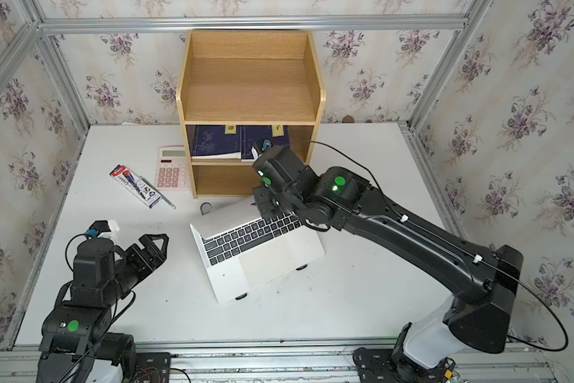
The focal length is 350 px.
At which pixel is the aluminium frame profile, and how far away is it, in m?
(38, 27), 0.941 m
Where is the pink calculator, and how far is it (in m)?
(172, 173), 1.067 m
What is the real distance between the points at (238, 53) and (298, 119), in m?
0.274
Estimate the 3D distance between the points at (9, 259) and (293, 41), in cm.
90.6
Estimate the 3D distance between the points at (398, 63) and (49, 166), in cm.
114.2
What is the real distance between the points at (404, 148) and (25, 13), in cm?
121.4
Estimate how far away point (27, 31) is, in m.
0.902
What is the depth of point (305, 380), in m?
0.739
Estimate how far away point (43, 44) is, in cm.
97.4
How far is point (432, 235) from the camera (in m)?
0.450
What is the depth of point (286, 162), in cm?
53.0
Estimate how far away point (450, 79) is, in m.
1.086
